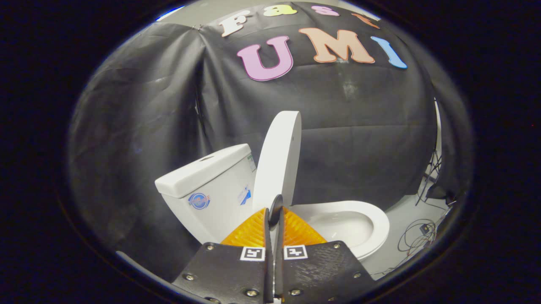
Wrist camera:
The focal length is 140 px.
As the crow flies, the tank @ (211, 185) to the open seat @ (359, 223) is 0.496 m.
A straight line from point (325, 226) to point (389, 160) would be 0.528 m long.
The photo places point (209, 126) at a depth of 0.680 m.
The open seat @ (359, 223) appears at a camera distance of 0.371 m.
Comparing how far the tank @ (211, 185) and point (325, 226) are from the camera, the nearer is the tank @ (211, 185).
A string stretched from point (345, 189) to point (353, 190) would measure 0.051 m.
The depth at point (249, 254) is 0.060 m.
